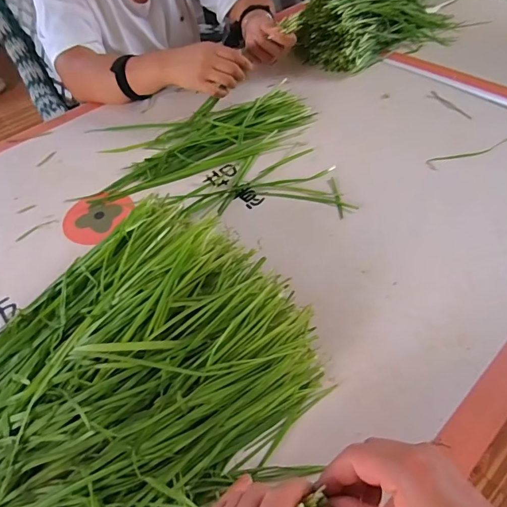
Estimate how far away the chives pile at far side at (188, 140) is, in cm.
63.5
